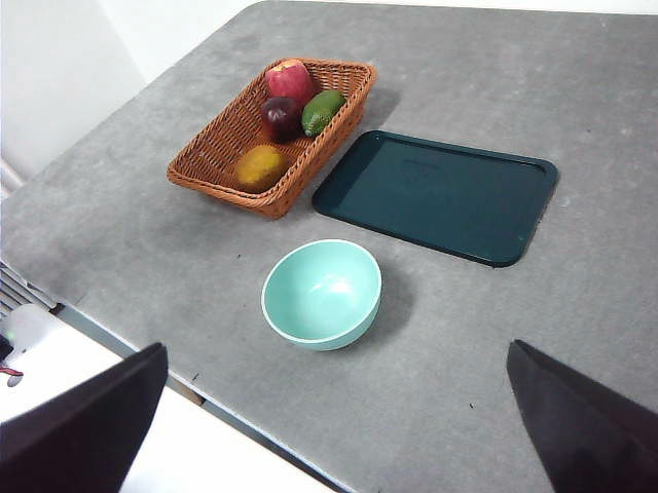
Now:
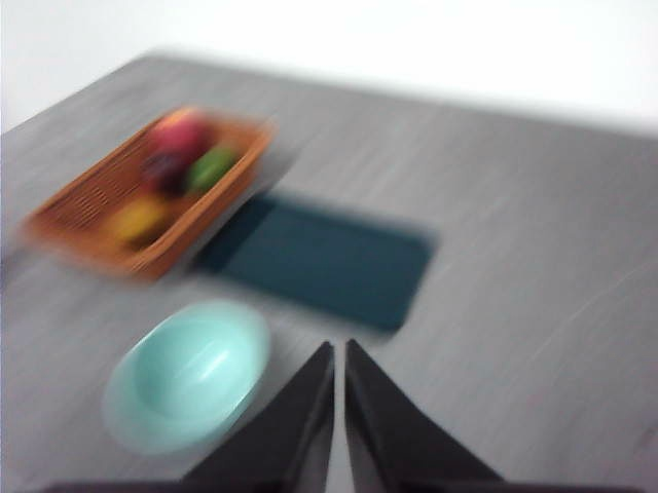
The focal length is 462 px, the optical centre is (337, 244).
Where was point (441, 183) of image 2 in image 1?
[567, 105]
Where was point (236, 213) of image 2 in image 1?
[348, 152]
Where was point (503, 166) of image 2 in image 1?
[641, 81]
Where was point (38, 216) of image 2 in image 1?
[173, 167]
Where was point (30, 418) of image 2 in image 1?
[186, 337]
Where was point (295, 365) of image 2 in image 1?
[413, 294]
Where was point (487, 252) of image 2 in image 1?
[622, 176]
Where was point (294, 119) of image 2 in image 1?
[401, 52]
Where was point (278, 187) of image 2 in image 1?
[387, 124]
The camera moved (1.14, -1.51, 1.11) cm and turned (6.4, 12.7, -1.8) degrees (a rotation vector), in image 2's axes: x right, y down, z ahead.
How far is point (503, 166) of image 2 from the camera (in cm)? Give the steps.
Same point in image 1: (641, 81)
Lens distortion: small
Corrected for the turn = (641, 81) rotated by (-6.4, -12.7, 1.8) degrees = (508, 158)
Parallax in y = 158 - 166 = -8 px, too small to triangulate
Estimated depth ≈ 69.1 cm
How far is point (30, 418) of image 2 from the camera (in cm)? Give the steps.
Same point in image 1: (186, 337)
Lens distortion: small
Corrected for the turn = (186, 337) rotated by (-6.4, -12.7, 1.8) degrees = (50, 399)
Parallax in x = 50 - 30 = 20 px
Pixels from centre = 50 - 337 = -287 px
Depth = (focal length · move right - pixels from centre · move ahead) / parallax = (462 · 1.14 - (-287) · 1.11) / 20 = (526.68 - (-318.57)) / 20 = 845.25 / 20 = 42.3 cm
